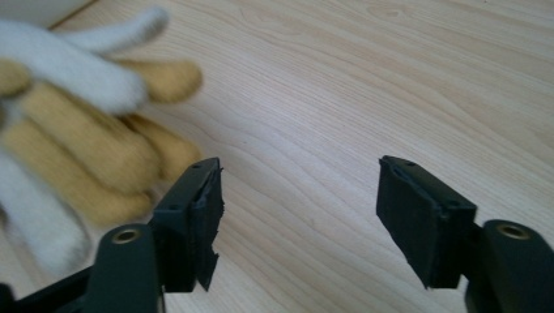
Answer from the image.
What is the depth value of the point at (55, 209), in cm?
Around 13.9cm
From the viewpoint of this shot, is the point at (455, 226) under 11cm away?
Yes
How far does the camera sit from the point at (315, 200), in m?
Around 0.181m
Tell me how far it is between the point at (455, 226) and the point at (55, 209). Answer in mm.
Around 168mm
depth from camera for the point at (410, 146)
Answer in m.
Around 0.190m
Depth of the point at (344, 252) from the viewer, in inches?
Around 6.4in
